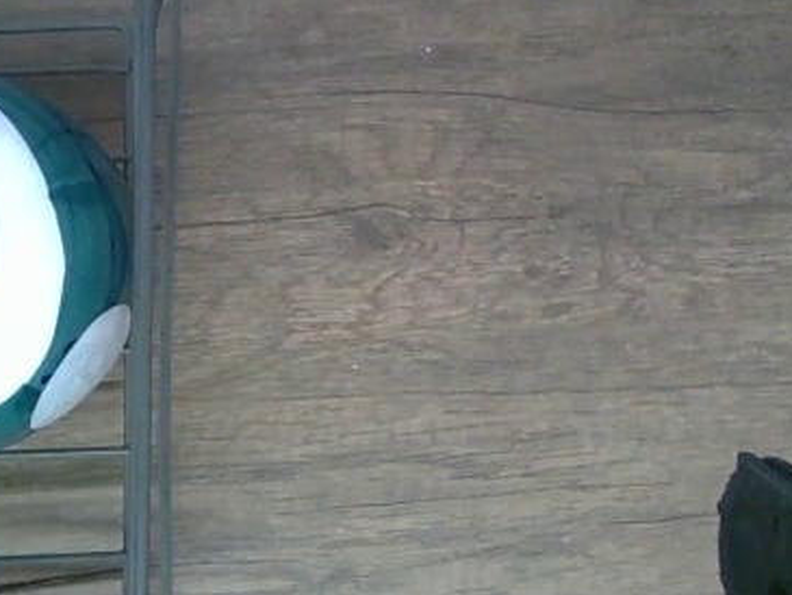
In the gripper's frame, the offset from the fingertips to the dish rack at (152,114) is 6.0cm to the left, 2.6cm down and 20.8cm forward.
